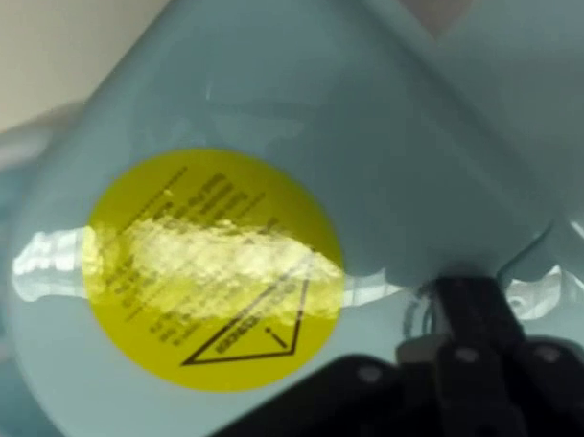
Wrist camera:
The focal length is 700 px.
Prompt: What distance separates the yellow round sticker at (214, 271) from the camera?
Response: 172 mm

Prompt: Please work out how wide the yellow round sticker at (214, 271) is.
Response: 65 mm

